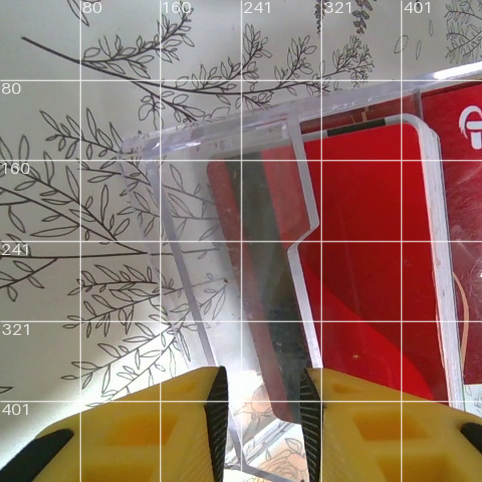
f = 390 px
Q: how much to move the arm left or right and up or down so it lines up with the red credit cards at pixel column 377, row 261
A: Right: 2.5 cm, up: 2.9 cm
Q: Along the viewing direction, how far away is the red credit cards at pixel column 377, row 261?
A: 8.9 cm
